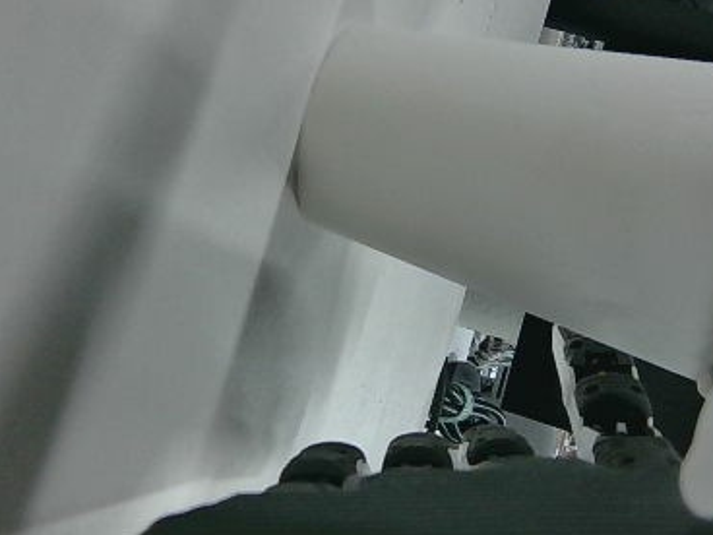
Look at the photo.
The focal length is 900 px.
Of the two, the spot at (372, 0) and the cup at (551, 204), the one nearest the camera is the cup at (551, 204).
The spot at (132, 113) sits 0.139 m from the camera.
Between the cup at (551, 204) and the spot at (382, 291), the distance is 0.146 m.
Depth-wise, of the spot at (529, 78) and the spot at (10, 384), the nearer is the spot at (10, 384).
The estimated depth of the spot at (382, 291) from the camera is 0.308 m.
